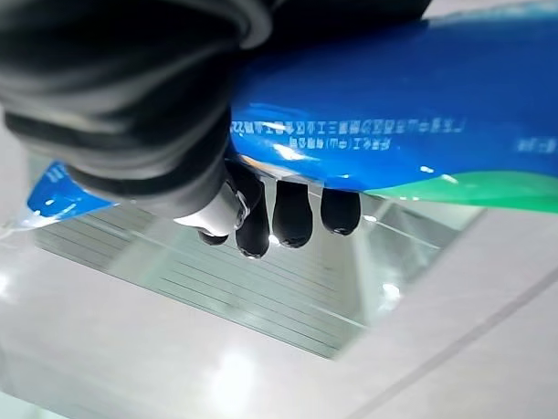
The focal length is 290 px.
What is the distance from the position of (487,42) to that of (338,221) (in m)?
0.082

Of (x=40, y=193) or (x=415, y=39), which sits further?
(x=40, y=193)

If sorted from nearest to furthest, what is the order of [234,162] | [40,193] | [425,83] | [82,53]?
[82,53]
[425,83]
[234,162]
[40,193]

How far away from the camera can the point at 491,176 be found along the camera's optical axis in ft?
0.229

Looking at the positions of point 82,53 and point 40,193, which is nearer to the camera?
point 82,53

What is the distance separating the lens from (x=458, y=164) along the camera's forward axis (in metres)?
0.071

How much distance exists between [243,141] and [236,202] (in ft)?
0.104

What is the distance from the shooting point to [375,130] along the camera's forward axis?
0.241 feet

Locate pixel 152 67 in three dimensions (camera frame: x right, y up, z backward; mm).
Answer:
(-23, 26, -53)

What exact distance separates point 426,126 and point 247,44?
4.6 cm

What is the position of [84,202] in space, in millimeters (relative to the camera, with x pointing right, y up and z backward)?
(-99, 4, -144)

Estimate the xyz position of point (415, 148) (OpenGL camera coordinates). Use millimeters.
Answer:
(33, 15, -72)

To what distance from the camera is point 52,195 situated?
0.147 m

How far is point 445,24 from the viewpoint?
6.6 cm

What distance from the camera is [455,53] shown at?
64mm

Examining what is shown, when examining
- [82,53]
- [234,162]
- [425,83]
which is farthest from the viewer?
[234,162]

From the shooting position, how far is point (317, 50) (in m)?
0.077

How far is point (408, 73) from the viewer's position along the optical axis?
67 mm

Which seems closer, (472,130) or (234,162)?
(472,130)

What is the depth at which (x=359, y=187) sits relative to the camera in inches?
3.43

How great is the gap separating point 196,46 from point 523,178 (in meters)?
0.076
